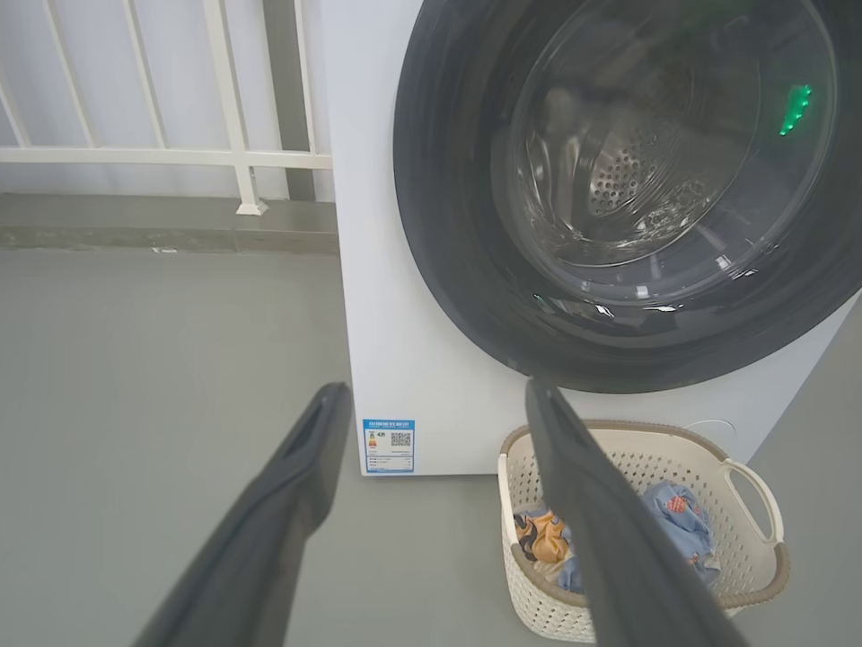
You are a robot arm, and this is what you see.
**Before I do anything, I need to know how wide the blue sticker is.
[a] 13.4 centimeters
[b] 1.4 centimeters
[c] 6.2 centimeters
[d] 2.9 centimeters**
c

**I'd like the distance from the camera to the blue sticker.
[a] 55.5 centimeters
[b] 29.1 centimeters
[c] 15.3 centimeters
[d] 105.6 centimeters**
a

